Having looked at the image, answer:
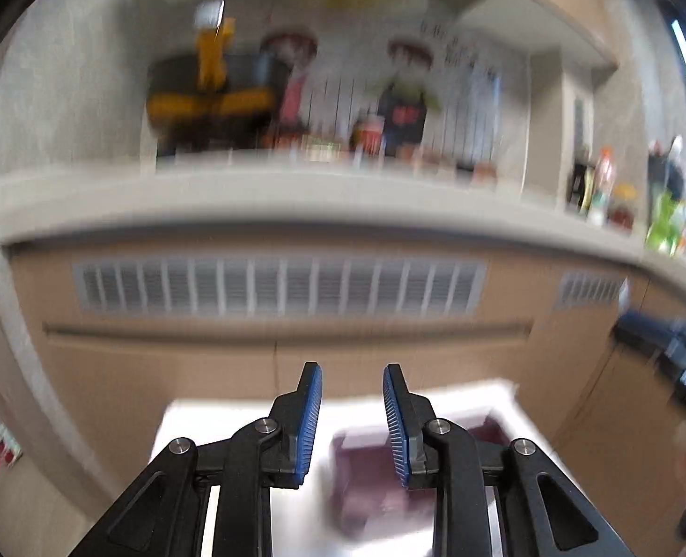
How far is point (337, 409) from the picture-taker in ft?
1.305

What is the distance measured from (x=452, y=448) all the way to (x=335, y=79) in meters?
0.917

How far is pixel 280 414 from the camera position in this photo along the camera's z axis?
0.084 meters

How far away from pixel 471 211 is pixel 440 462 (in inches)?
11.82

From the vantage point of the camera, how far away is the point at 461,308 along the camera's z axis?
38.3 centimetres

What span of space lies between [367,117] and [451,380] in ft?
2.251

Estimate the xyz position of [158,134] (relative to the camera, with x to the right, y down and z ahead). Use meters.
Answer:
(-0.344, -0.274, 0.407)

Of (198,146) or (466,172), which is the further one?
(466,172)

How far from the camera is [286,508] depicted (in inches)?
9.34

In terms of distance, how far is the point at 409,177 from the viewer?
28.2cm

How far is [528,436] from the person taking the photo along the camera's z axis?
12.97 inches

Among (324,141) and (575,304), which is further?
(324,141)

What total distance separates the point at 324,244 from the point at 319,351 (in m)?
0.146

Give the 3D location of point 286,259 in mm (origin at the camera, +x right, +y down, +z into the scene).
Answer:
(-63, -21, 317)

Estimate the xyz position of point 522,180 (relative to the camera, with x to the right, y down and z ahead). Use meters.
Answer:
(0.694, -0.393, 0.918)

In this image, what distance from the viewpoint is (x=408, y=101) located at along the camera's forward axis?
2.520ft

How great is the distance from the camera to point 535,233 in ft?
1.096

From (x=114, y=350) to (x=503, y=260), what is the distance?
0.584 metres

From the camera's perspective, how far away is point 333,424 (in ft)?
1.212

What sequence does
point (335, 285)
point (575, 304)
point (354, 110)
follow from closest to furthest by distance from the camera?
point (335, 285), point (575, 304), point (354, 110)

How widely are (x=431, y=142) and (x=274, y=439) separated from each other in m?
0.951

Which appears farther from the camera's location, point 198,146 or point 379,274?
point 198,146

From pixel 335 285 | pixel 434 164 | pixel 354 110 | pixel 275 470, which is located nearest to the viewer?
pixel 275 470
